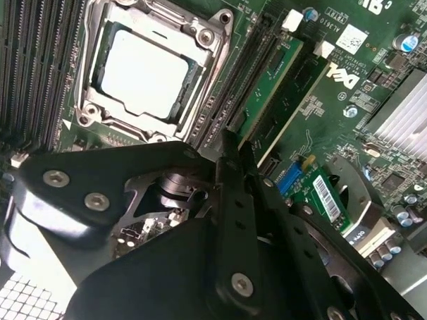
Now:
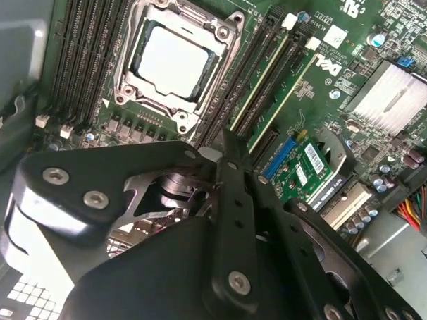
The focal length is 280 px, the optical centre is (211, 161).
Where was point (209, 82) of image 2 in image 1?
[192, 99]
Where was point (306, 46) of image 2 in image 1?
[315, 52]
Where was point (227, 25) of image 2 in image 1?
[211, 26]
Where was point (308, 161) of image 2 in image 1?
[318, 199]
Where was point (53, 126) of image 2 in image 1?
[3, 154]
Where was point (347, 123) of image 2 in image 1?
[366, 147]
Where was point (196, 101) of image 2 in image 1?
[177, 122]
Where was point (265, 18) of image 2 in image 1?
[261, 17]
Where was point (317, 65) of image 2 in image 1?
[328, 75]
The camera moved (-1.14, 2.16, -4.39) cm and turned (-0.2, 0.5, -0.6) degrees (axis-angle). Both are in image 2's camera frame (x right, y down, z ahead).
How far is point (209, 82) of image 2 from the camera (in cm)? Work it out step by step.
In image 1: (192, 99)
Lens distortion: small
Without the rotation = (192, 99) rotated by (0.2, -0.5, 0.6) degrees = (190, 98)
Disparity in x = 190 - 209 = -19 px
Pixels from centre = 190 - 211 = -21 px
Depth = (focal length × move right - pixels from centre × move ahead) / disparity = (280 × (-1.14) - (-21) × (-4.39)) / (-19) = (-319.2 - 92.19) / (-19) = -411.39 / (-19) = 21.7 cm
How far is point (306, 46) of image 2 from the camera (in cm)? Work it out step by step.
In image 1: (315, 52)
Lens distortion: small
Without the rotation = (315, 52) rotated by (0.2, -0.5, 0.6) degrees = (314, 52)
Disparity in x = 314 - 306 = 8 px, too small to triangulate
Depth ≈ 18.3 cm
